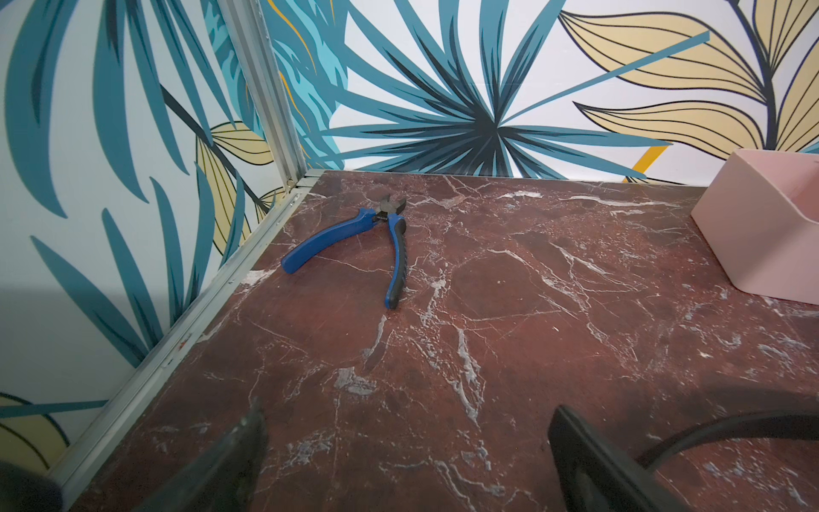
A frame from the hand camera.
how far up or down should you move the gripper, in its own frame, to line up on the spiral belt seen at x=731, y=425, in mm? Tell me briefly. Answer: It's 76mm down.
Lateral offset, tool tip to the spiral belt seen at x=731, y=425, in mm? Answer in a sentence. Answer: The sideways correction needed to align the end effector with the spiral belt seen at x=731, y=425 is 195mm to the right.
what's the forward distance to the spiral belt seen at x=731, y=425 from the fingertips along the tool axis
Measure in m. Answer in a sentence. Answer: Depth-wise, along the approach, the spiral belt seen at x=731, y=425 lies in front of the fingers by 0.048m.
